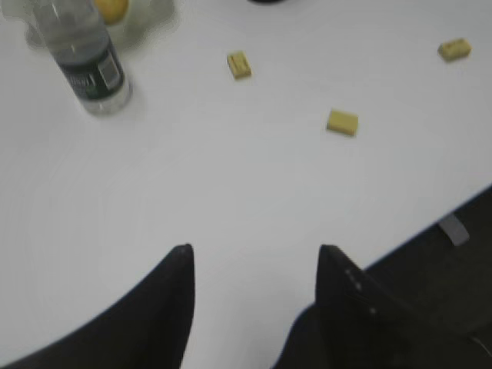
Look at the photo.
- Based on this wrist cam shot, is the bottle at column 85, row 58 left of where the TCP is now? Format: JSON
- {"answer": true}
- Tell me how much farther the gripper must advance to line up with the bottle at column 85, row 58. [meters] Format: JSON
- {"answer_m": 0.280}
